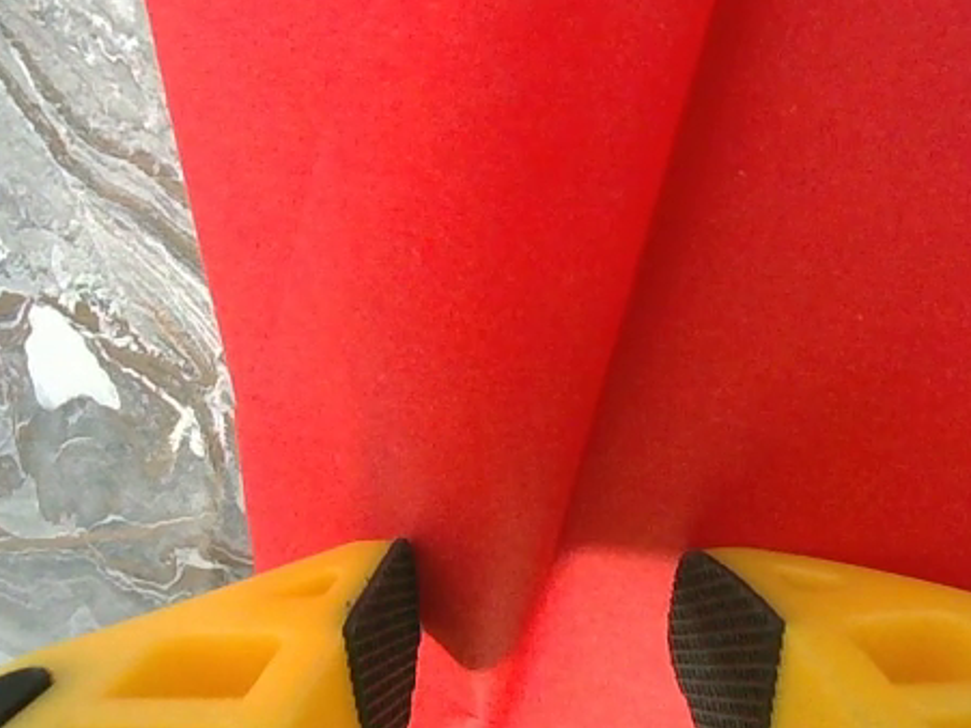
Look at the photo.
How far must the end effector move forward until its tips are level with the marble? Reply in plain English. The fingertips would come level with the marble after a forward move of 2.5 cm.
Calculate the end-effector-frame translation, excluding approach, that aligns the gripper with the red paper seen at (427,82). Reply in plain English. Pointing the fingers straight at the red paper seen at (427,82) calls for a shift of 1.2 cm to the left and 5.5 cm up.
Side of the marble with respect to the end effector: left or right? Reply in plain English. Aligning the TCP with the marble requires a shift to the left.
